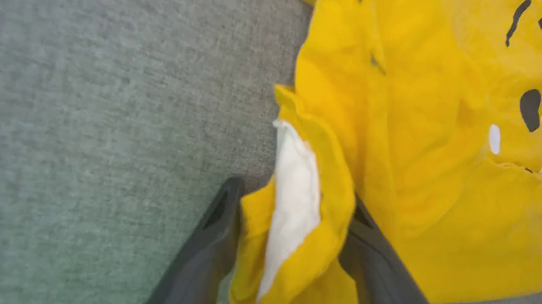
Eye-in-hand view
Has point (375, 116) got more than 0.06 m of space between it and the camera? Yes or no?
yes

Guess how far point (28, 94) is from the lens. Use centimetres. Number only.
7.8

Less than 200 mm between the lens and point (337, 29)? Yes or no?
yes

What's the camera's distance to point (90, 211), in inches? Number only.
3.3

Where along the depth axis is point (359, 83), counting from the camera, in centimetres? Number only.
9.2

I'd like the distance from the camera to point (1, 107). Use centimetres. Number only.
7.6

